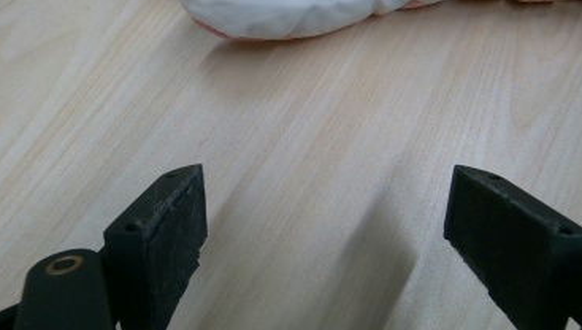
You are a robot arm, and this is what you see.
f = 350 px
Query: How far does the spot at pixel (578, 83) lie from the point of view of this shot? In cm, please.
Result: approximately 14.3 centimeters
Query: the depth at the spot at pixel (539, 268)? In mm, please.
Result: approximately 63 millimeters
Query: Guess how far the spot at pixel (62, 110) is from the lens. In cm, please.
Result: approximately 12.3 centimeters
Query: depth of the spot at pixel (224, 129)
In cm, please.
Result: approximately 12.6 centimeters
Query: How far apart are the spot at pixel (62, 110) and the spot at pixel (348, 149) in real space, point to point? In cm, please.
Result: approximately 10.3 centimeters
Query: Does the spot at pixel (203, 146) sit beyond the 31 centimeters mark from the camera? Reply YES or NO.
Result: NO
